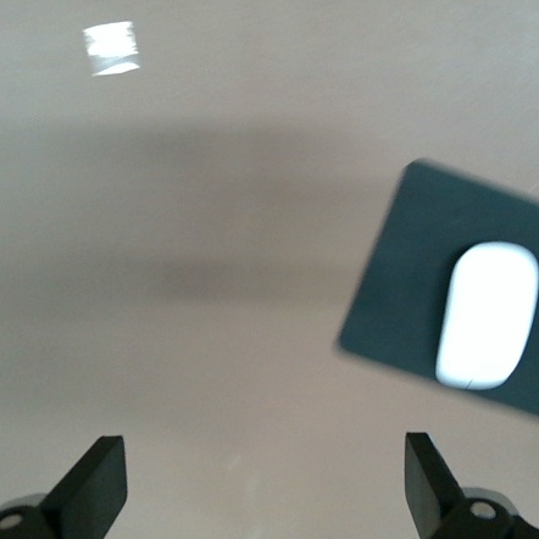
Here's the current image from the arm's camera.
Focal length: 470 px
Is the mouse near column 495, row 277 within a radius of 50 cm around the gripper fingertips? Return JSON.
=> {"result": true}
